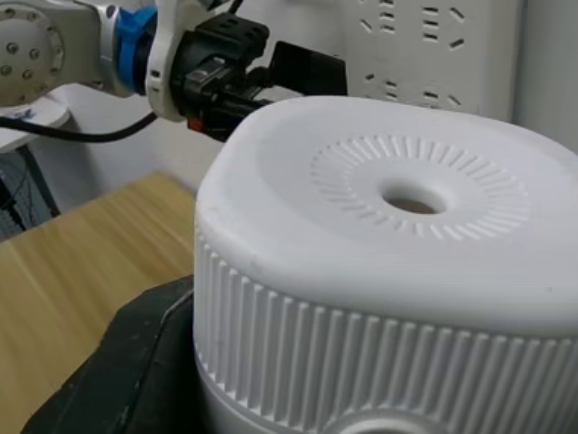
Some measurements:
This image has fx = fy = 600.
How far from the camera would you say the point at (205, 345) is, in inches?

It's about 2.9 inches away.

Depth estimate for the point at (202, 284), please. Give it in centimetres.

Close to 7.1 centimetres.

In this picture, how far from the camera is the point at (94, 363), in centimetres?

I'd say 7.0 centimetres.

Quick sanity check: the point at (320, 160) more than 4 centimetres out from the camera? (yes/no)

yes

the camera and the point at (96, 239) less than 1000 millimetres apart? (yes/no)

yes

